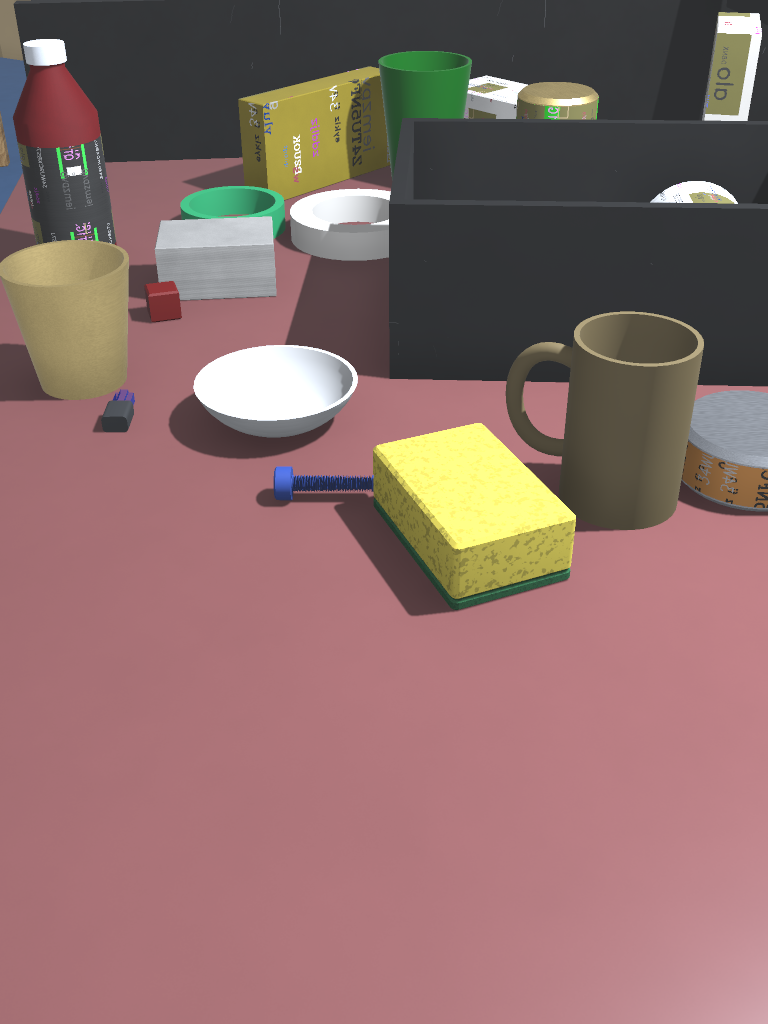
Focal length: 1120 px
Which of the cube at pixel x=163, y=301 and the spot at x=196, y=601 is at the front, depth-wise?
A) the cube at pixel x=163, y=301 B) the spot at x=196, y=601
B
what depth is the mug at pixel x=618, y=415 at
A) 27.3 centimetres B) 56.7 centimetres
B
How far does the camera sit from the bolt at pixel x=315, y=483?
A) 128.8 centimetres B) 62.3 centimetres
B
